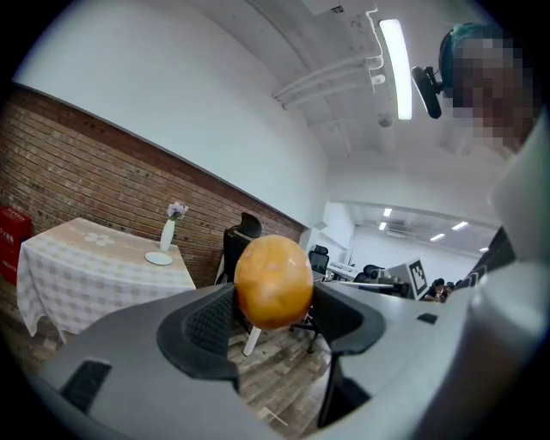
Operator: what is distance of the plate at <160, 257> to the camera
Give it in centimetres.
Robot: It's roughly 59.0 centimetres from the lens.
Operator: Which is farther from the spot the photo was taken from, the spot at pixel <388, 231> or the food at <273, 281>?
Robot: It's the spot at pixel <388, 231>.
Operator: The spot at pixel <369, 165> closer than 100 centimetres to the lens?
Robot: No
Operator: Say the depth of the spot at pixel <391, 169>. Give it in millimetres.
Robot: Estimated at 1867 millimetres.
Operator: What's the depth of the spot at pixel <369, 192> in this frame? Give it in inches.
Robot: I'd estimate 81.0 inches.
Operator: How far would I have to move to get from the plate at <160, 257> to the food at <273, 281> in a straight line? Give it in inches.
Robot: 33.7 inches
